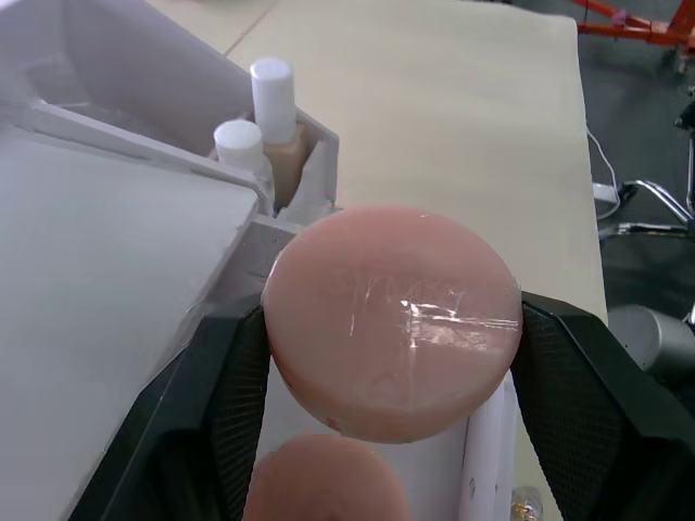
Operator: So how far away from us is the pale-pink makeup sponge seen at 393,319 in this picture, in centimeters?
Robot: 8.7 centimeters
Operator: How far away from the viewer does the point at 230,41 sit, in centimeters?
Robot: 50.9 centimeters
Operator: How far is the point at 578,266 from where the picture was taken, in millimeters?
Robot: 318 millimeters
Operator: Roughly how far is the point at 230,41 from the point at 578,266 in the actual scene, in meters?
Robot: 0.451 meters
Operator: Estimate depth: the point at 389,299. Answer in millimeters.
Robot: 90 millimeters
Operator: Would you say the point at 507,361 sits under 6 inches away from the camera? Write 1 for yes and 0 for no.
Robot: 1
